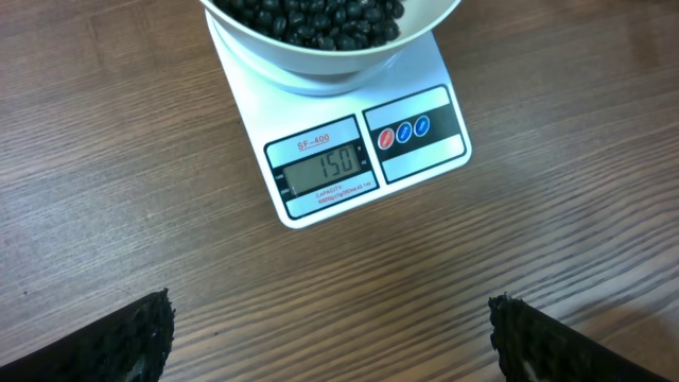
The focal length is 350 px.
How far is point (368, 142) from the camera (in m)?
0.244
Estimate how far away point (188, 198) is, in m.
0.243
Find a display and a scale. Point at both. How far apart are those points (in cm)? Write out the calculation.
Display: pixel (333, 165), depth ≈ 24.0 cm
Scale: pixel (347, 146), depth ≈ 24.1 cm
Offset across the image ≈ 1.6 cm
Depth offset = 24.1 − 24.0 = 0.1 cm
Distance = √(offset across the image² + depth offset²) = √(1.6² + 0.1²) = 1.6 cm
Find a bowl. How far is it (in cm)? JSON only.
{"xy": [302, 59], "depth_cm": 16.9}
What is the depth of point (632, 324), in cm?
28.6
